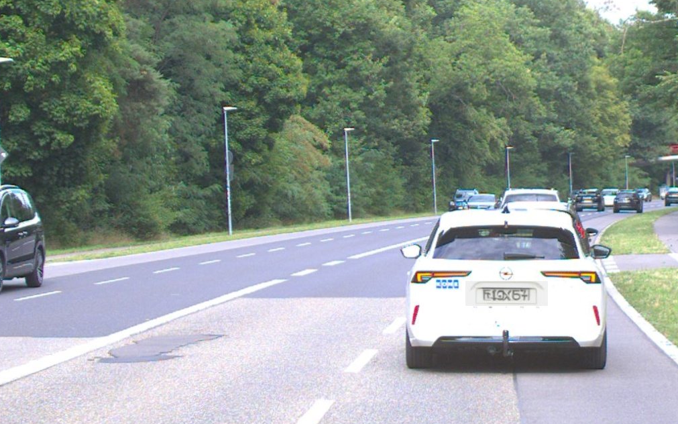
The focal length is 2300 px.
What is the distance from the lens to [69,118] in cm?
7013

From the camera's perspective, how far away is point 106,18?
69301 millimetres

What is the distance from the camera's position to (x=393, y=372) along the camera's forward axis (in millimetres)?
20099

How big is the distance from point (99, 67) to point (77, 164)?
309 centimetres

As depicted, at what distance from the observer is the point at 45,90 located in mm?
70275

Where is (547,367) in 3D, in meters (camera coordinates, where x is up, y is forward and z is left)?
(-1.38, 20.46, -1.86)

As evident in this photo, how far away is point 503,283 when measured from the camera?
61.9 feet

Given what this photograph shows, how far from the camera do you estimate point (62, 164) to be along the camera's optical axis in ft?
235

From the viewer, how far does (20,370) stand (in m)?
20.4

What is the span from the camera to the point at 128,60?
76.0 metres

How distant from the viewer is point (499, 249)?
1912 cm

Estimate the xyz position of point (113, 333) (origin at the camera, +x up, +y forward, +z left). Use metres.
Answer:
(-1.37, 26.16, 2.56)

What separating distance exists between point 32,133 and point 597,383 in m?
53.1

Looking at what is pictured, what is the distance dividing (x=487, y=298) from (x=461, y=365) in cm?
200

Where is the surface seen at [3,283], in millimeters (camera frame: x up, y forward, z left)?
(-1143, 37039, 5388)

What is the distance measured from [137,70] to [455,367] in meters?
56.3

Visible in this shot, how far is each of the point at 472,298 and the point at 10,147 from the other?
51.4 metres

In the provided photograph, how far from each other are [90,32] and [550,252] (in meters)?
51.6
